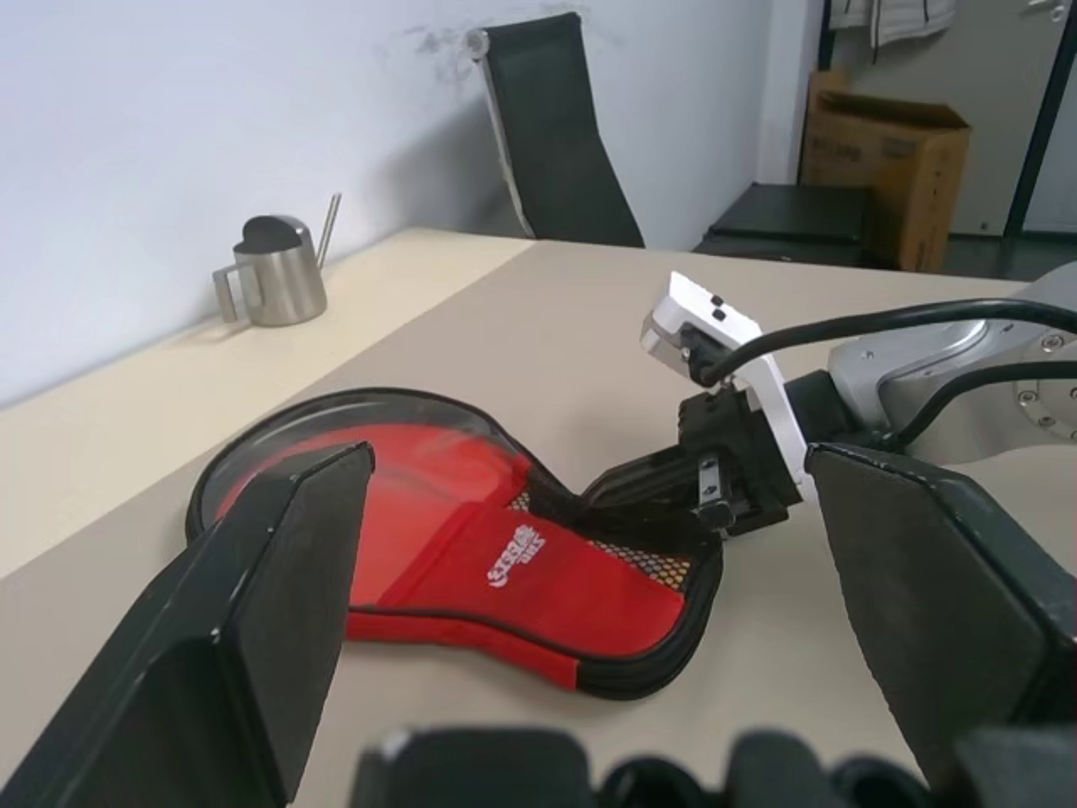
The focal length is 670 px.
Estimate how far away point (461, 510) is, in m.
0.367
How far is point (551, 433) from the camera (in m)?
0.443
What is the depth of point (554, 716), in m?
0.255
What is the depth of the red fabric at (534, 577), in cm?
33.1
